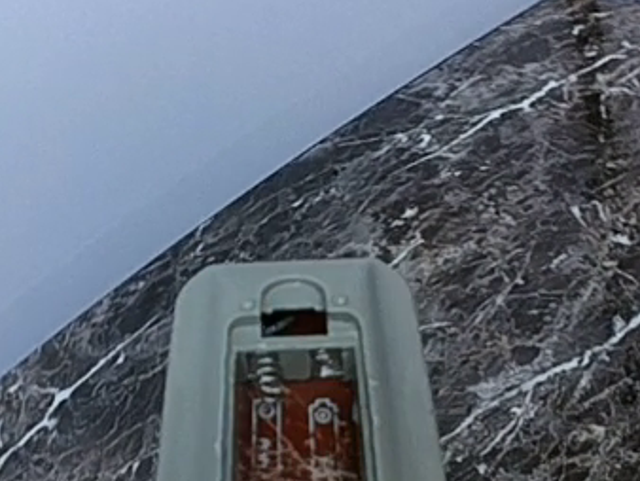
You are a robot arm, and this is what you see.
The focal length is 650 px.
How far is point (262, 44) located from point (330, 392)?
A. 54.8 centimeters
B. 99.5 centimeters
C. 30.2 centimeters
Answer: A
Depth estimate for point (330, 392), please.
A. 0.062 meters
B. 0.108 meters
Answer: B
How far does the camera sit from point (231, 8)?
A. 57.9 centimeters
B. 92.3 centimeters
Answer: A
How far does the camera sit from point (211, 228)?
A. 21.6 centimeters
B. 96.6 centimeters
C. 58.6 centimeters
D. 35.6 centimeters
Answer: C
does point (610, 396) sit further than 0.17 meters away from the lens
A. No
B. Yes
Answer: B
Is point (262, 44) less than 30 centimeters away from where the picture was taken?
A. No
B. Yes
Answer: A
